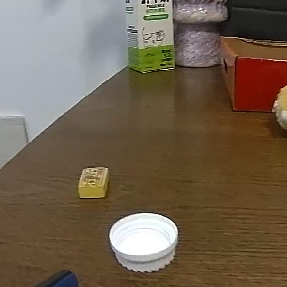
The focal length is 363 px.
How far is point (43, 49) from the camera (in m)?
0.834
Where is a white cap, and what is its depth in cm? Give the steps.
Location: (143, 242)
Edge pixels: (109, 242), (178, 242)
Span in the image = 178 - 109 = 69 px
Real span ≈ 4.0 cm
Distance = focal length × real span / span in the image = 363 × 4.0 / 69 = 21.0 cm
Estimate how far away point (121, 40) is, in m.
0.805
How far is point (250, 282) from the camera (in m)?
0.202
